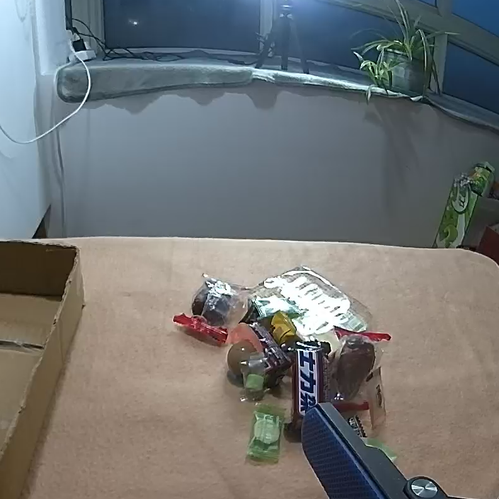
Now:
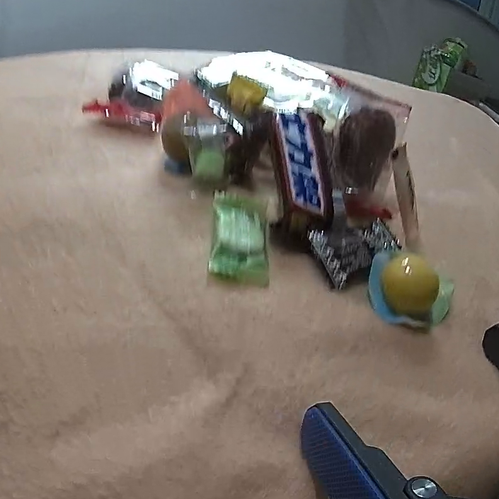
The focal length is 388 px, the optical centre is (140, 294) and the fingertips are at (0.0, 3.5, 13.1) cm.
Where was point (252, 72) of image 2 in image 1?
[292, 294]
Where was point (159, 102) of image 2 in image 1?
[226, 322]
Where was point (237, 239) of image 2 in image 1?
[264, 436]
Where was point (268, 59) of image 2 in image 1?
[303, 282]
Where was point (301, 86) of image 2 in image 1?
[323, 308]
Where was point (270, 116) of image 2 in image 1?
[294, 353]
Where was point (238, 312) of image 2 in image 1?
[259, 477]
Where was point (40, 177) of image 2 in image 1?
[150, 377]
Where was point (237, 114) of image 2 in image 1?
[276, 343]
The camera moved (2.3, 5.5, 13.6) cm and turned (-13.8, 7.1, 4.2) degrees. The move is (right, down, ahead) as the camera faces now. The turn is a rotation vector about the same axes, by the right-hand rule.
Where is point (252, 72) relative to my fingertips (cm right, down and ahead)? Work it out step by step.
Same point in image 1: (292, 294)
Lens distortion: too large to triangulate
Estimated depth ~ 21.9 cm
Right of the camera ~ 7.5 cm
Down from the camera ~ -14.7 cm
Offset = (right, down, depth) - fingertips = (7.5, -14.7, 21.9) - (0.0, 3.5, 13.1) = (7.5, -18.2, 8.8) cm
Would the fingertips close on that exact spot? no
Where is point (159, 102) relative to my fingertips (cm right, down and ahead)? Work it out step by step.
Same point in image 1: (226, 322)
Lens distortion: too large to triangulate
Estimated depth ~ 21.9 cm
Right of the camera ~ 1.1 cm
Down from the camera ~ -11.9 cm
Offset = (right, down, depth) - fingertips = (1.1, -11.9, 21.9) - (0.0, 3.5, 13.1) = (1.1, -15.4, 8.8) cm
Would the fingertips close on that exact spot? no
